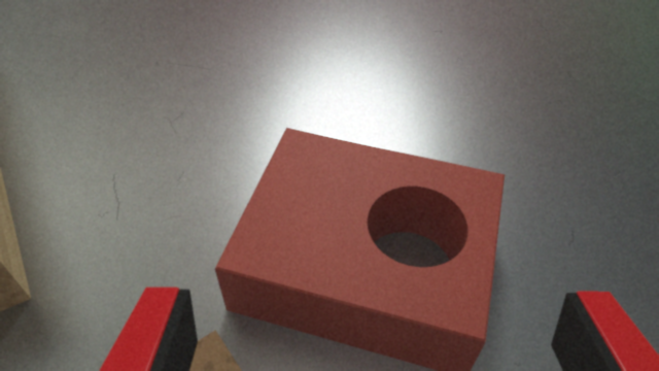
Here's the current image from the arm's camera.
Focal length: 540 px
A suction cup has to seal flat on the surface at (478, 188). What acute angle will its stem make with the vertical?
About 0°.
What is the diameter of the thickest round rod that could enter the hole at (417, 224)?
About 2.6 centimeters.
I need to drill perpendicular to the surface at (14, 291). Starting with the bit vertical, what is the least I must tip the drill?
About 90°.
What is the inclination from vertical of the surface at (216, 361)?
About 90°.
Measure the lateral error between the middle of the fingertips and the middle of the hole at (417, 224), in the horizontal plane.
About 3.6 centimeters.
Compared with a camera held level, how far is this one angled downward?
About 49°.
